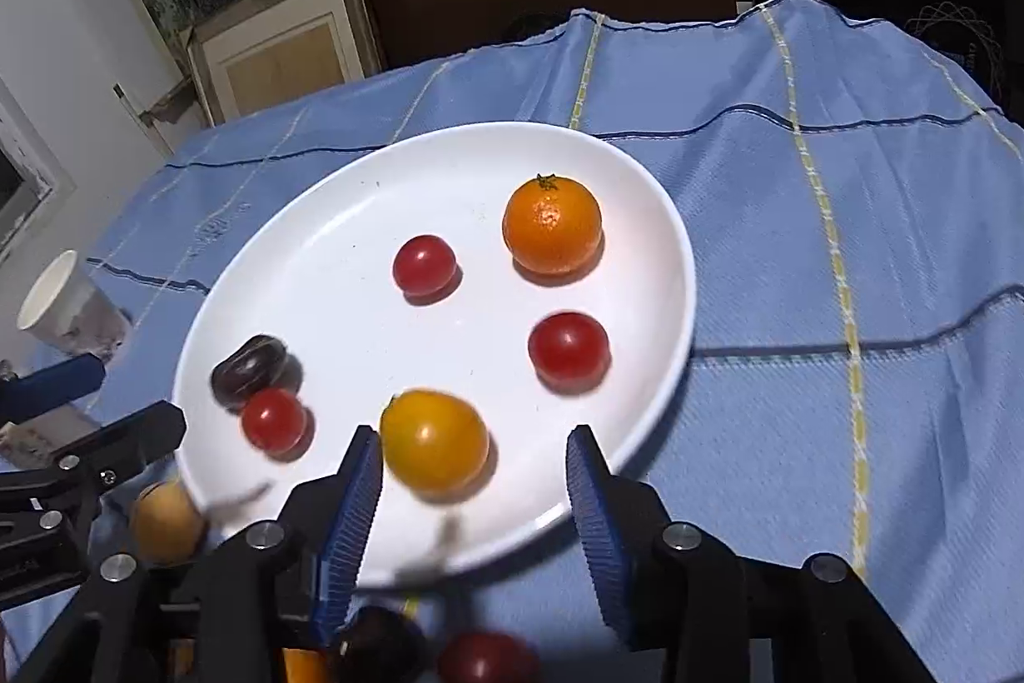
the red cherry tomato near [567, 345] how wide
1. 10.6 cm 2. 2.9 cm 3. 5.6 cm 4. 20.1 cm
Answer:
2
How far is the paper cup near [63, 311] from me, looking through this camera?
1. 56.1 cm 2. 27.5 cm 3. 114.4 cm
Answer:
2
